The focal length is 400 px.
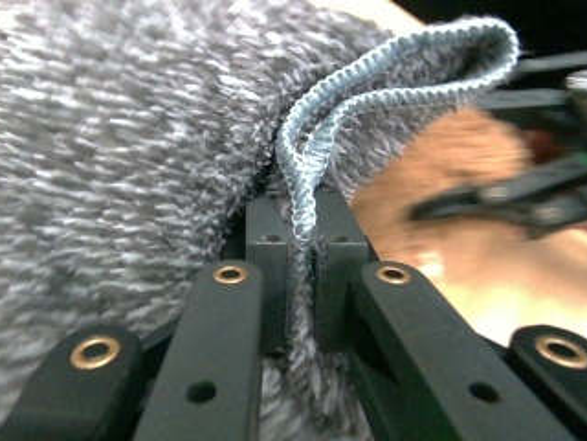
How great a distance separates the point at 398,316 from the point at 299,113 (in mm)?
64

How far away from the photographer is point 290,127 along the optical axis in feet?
0.351

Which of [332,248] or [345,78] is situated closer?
[332,248]

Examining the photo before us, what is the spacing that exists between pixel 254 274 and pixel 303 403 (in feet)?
0.108

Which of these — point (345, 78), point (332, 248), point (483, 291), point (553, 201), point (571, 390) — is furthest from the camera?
point (483, 291)

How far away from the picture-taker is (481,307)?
0.278 metres

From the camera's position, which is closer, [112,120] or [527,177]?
[112,120]

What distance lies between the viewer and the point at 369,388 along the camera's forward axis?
73mm

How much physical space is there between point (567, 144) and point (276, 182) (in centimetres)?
16.0

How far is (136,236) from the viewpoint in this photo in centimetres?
9.5

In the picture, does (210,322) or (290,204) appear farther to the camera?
(290,204)

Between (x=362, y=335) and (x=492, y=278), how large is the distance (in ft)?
0.818

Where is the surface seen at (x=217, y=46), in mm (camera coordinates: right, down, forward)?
(-20, -46, 103)

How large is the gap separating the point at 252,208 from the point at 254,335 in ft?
0.150

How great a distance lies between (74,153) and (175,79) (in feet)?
0.101

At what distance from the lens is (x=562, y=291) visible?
318 mm

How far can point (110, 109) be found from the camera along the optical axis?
0.094 m

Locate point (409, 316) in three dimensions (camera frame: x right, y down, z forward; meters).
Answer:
(0.019, 0.016, 0.067)

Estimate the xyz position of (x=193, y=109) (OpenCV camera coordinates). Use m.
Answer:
(-0.026, -0.028, 0.099)

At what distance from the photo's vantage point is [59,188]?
91mm

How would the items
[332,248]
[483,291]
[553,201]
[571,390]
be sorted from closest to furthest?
1. [571,390]
2. [332,248]
3. [553,201]
4. [483,291]

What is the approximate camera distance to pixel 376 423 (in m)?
0.069

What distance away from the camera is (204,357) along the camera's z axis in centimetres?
5.6
